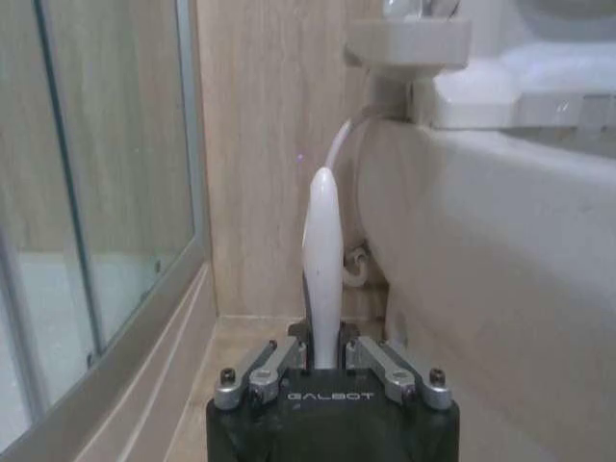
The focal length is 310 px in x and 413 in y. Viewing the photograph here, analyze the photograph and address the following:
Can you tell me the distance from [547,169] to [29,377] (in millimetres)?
489

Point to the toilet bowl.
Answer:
(500, 289)

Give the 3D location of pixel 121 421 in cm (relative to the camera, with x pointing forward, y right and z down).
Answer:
(48.1, -29.1, 21.4)

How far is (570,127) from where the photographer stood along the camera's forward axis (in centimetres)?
34.2

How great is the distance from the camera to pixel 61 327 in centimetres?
36.0

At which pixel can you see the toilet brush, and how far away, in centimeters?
(322, 269), 15.8 centimeters

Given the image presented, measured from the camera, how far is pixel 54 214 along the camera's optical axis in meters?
0.355

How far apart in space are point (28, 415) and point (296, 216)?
0.516 metres

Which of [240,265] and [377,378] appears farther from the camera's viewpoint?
[240,265]

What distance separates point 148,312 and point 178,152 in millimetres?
267

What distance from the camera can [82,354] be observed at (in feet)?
1.283

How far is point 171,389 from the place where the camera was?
0.577 meters

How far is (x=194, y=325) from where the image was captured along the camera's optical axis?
0.704m

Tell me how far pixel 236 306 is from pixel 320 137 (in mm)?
364

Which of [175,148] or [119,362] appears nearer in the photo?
[119,362]

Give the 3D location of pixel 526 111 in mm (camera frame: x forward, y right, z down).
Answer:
(324, 228, -99)

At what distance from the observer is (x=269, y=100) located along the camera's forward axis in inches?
26.75

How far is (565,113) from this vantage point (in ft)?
1.103

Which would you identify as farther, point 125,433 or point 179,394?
point 179,394
